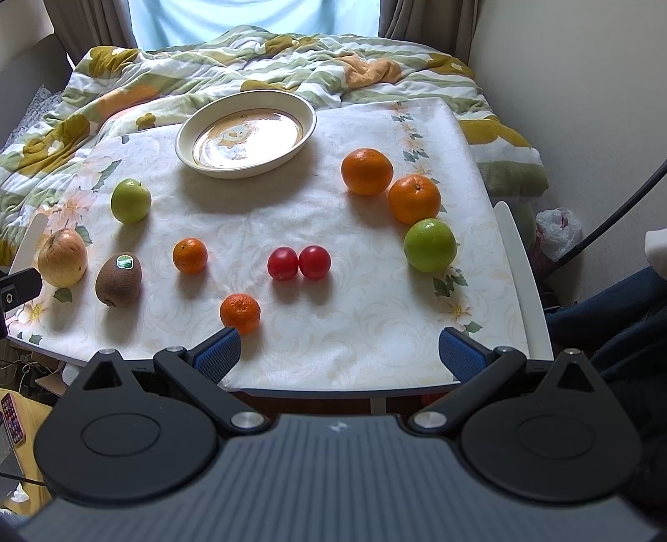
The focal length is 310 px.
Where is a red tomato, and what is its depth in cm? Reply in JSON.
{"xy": [313, 258], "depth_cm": 28.2}
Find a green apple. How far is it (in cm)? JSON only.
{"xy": [429, 245], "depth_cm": 27.3}
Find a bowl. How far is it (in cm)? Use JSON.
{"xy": [244, 134], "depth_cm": 40.9}
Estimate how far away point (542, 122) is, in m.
0.749
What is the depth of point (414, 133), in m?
0.428
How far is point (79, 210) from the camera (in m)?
0.339
